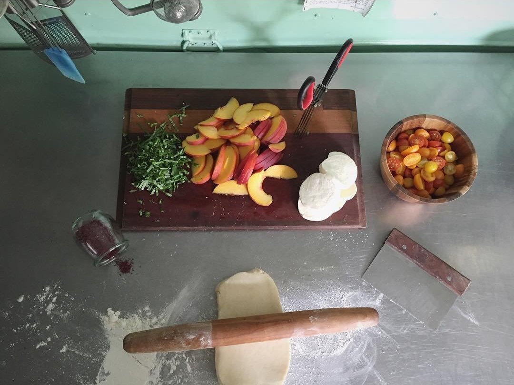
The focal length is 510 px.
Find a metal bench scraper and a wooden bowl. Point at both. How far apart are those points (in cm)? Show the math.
Metal bench scraper: pixel (416, 279), depth ≈ 88.8 cm
Wooden bowl: pixel (456, 146), depth ≈ 89.1 cm
Offset across the image ≈ 24.1 cm
Depth offset = 89.1 - 88.8 = 0.3 cm
Distance = sqrt(offset across the image^2 + depth offset^2) = sqrt(24.1^2 + 0.3^2) = 24.1 cm
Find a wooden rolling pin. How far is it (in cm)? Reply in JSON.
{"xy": [249, 329], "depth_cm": 79.1}
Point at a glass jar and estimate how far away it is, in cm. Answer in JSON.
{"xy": [99, 237], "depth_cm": 84.5}
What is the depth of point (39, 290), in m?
0.88
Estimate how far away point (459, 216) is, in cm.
93.1
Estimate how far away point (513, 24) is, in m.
0.96
